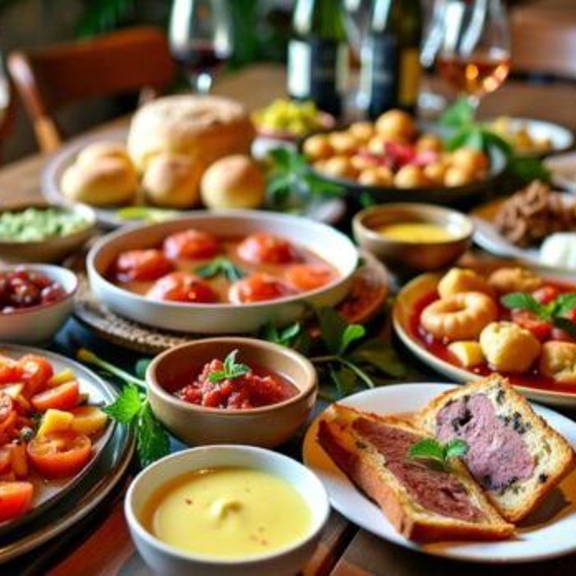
<question>What depth would a depth sensor at the camera report for the bowl of stew near 222,270 (centimeters)?</question>
<answer>127.5 centimetres</answer>
<question>the depth at the woven placemat (centimeters)?</question>
<answer>115.6 centimetres</answer>
<question>What's the distance to the white serving dish near 222,313 from the camera position (centimeters)?</question>
<answer>115.0 centimetres</answer>
